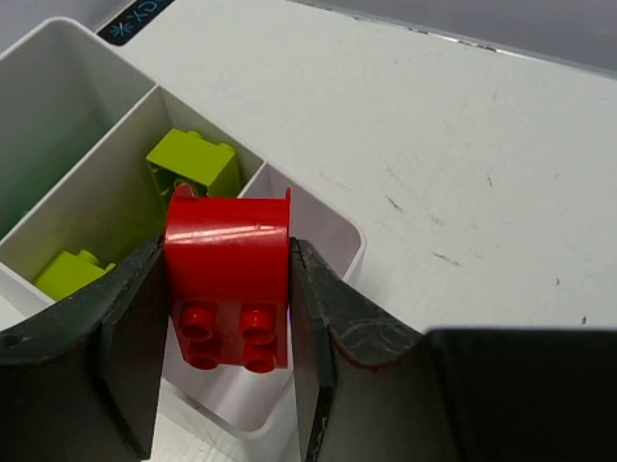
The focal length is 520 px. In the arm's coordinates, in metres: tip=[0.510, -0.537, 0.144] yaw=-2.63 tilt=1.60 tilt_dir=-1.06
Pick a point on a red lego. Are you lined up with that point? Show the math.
Red lego: at (228, 259)
Going straight down, the gripper lands at: (230, 249)
Offset right in the picture: about 0.002 m
Offset up in the picture: about -0.014 m
Picture right, in the arm's axes = (cos(yaw), sin(yaw)) = (cos(-2.63), sin(-2.63)) = (-0.872, -0.490)
Picture up, in the arm's axes = (-sin(yaw), cos(yaw)) = (0.490, -0.872)
Move = offset right * picture right + offset up * picture up = 0.002 * (-0.872, -0.490) + (-0.014) * (0.490, -0.872) = (-0.009, 0.011) m
Goal = tip + move = (0.510, -0.537) + (-0.009, 0.011) = (0.501, -0.526) m
Length of the move = sqrt((-0.009)^2 + 0.011^2) = 0.014 m
Lined up (within 0.02 m)? 0.014 < 0.02, so yes
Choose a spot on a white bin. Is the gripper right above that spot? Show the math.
White bin: at (36, 36)
Going straight down, the gripper lands at: (230, 249)
Offset right in the picture: about -0.081 m
Offset up in the picture: about 0.097 m
Picture right, in the arm's axes = (cos(yaw), sin(yaw)) = (cos(-2.63), sin(-2.63)) = (-0.872, -0.490)
Picture up, in the arm's axes = (-sin(yaw), cos(yaw)) = (0.490, -0.872)
Move = offset right * picture right + offset up * picture up = -0.081 * (-0.872, -0.490) + 0.097 * (0.490, -0.872) = (0.118, -0.045) m
Goal = tip + move = (0.510, -0.537) + (0.118, -0.045) = (0.628, -0.582) m
Length of the move = sqrt(0.118^2 + (-0.045)^2) = 0.126 m
Lined up (within 0.02 m)? 0.126 >= 0.02, so no
